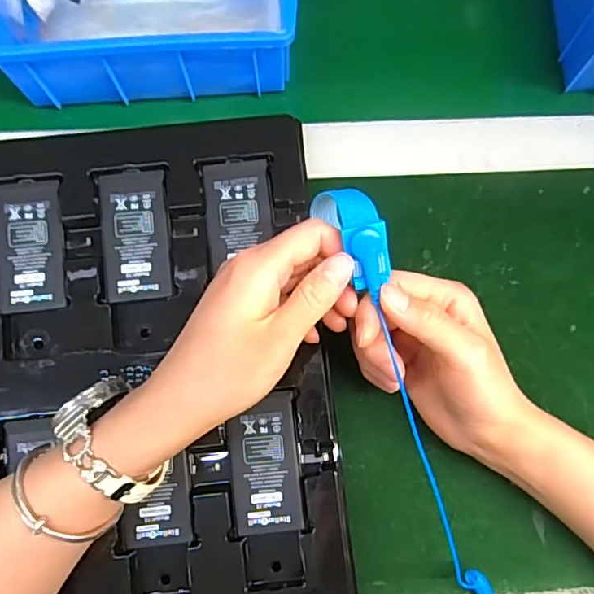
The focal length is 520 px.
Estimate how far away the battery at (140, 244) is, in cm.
34.2
